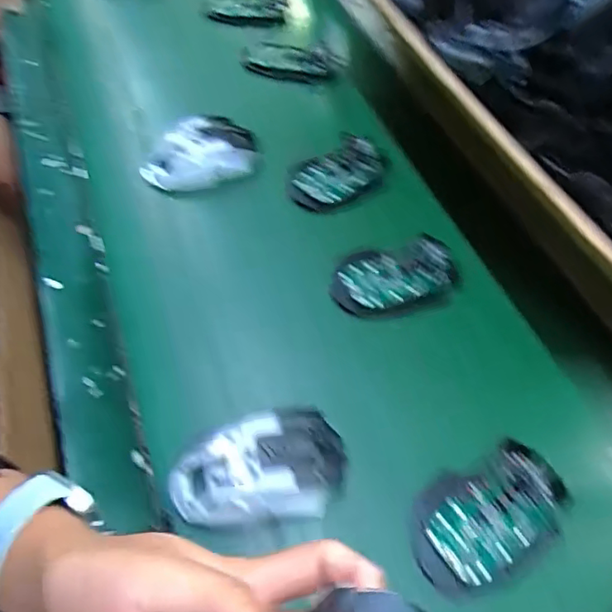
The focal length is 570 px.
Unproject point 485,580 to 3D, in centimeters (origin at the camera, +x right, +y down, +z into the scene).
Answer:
(11.3, 17.3, 35.6)

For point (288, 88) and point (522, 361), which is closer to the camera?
point (522, 361)

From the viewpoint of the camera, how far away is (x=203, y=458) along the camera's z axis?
1.221 feet

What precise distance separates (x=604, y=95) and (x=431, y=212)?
0.591ft

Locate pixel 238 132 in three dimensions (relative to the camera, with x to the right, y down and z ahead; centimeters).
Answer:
(-6.7, -17.2, 56.3)

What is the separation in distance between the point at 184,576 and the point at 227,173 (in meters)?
0.411

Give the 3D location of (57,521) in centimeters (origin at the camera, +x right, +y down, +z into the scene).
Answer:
(-11.9, 10.3, 27.1)

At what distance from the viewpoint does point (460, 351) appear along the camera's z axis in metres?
0.585

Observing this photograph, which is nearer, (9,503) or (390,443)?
(9,503)

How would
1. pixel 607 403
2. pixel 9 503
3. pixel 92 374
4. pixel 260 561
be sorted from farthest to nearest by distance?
pixel 607 403, pixel 92 374, pixel 9 503, pixel 260 561

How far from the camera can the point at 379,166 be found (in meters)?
0.581

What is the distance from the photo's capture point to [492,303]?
55.7 centimetres

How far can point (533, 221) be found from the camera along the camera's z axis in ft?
1.639

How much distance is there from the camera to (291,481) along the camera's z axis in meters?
0.359

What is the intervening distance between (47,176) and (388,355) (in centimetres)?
38.5

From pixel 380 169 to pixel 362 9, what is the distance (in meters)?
0.405

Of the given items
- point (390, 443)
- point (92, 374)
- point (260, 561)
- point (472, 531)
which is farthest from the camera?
point (390, 443)

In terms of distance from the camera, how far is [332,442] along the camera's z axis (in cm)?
40.0

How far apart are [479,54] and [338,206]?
185mm

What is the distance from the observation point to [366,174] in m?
0.588

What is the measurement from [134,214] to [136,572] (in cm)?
39.4

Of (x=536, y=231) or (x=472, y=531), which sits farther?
(x=536, y=231)

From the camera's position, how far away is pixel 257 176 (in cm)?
54.6
